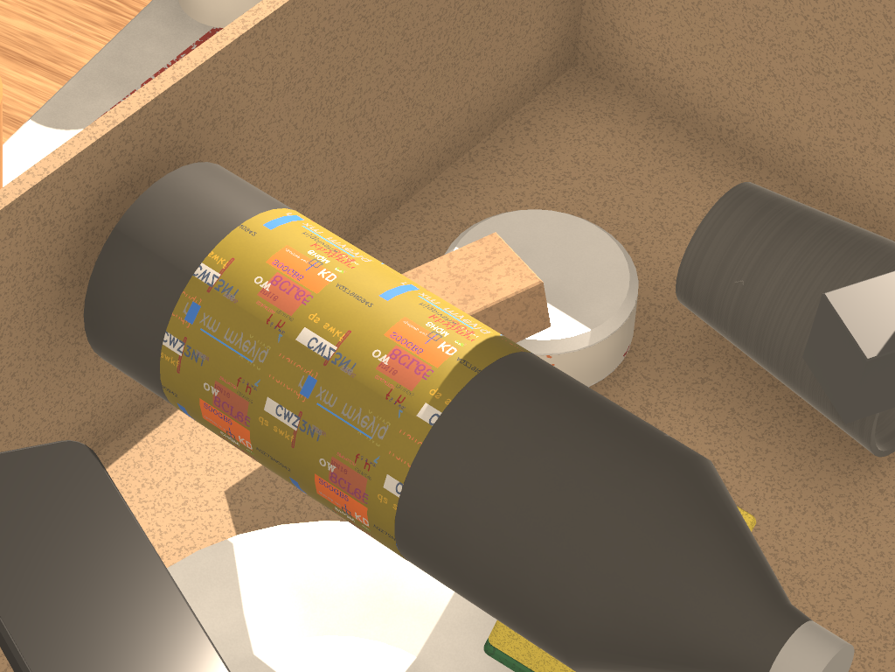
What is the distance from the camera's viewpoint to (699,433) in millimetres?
1138

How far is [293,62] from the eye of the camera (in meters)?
1.089

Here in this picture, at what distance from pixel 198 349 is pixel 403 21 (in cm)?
21.6

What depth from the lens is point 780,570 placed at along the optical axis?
109.0 cm

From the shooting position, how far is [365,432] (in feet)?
3.139

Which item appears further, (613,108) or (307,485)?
(613,108)

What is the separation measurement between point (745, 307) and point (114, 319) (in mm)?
267

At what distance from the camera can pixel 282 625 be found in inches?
41.60

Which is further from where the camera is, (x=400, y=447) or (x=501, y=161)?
(x=501, y=161)

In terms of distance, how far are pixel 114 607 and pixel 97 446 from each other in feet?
0.611

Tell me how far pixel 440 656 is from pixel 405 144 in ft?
0.845

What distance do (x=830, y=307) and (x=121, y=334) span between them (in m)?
0.268

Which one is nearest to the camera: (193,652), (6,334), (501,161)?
(193,652)

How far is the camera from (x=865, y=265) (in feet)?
3.595

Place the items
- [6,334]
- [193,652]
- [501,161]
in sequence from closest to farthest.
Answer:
1. [193,652]
2. [6,334]
3. [501,161]

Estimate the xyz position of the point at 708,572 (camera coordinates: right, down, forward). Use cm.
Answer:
(8.8, 8.0, 91.6)

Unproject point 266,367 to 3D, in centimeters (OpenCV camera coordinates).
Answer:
(-6.5, 1.1, 97.7)

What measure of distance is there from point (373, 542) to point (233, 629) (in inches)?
2.56

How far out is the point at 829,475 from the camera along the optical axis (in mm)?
1125

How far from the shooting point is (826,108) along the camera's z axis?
3.934 feet

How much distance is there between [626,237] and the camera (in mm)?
1216

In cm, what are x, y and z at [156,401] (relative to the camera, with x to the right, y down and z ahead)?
(-12.2, 2.7, 113.8)
